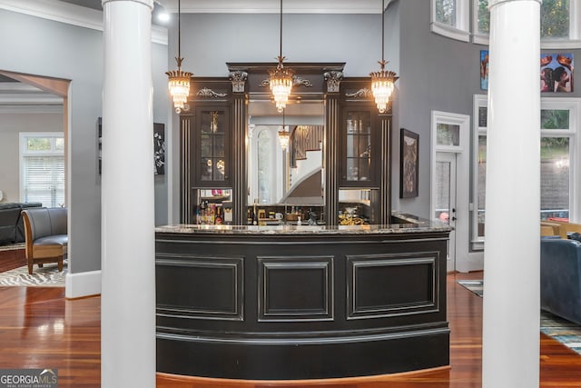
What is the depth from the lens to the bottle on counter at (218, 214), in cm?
539.1
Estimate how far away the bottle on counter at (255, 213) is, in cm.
534.0
